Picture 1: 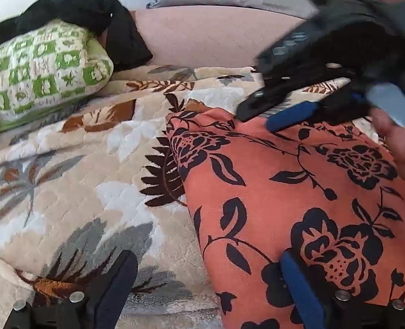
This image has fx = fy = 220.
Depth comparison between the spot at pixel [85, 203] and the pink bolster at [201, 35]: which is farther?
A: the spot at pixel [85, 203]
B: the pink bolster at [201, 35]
B: the pink bolster at [201, 35]
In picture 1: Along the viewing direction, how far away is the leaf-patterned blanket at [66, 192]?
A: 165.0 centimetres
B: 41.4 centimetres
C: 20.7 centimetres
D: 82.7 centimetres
C: 20.7 centimetres
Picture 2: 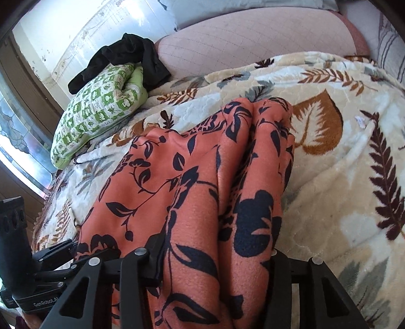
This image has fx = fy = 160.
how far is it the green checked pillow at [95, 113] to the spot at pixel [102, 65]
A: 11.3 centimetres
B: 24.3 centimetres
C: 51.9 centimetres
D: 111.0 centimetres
B: 24.3 centimetres
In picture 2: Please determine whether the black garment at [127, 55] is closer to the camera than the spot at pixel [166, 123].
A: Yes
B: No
B: No
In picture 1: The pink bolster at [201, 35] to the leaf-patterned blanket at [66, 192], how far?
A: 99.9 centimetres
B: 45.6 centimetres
B: 45.6 centimetres
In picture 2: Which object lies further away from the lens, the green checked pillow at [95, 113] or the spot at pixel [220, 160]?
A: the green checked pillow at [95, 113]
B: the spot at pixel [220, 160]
A: the green checked pillow at [95, 113]
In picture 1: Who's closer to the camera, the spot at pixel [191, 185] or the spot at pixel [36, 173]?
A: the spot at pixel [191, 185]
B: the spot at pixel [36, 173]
A: the spot at pixel [191, 185]
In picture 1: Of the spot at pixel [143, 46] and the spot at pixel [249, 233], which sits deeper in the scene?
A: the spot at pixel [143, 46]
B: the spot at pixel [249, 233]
A: the spot at pixel [143, 46]
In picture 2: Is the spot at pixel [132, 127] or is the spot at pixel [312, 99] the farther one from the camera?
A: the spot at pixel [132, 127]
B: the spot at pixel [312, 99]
A: the spot at pixel [132, 127]
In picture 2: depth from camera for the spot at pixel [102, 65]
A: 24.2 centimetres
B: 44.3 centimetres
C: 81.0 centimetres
B: 44.3 centimetres
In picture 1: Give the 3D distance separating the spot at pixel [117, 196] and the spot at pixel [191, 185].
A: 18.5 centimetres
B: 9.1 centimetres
B: 9.1 centimetres
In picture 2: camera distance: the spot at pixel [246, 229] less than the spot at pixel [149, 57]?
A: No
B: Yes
B: Yes
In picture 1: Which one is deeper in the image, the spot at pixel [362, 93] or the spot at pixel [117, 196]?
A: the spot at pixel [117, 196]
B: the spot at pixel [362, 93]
A: the spot at pixel [117, 196]
